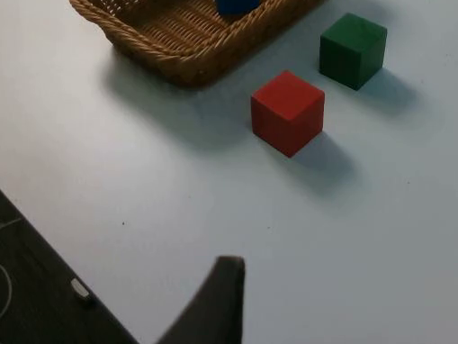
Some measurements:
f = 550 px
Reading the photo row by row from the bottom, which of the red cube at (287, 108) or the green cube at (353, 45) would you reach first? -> the red cube
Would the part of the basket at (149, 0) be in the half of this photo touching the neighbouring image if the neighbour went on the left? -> yes
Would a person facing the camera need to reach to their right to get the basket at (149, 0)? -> yes
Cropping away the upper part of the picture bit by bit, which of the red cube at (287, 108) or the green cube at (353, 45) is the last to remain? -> the red cube
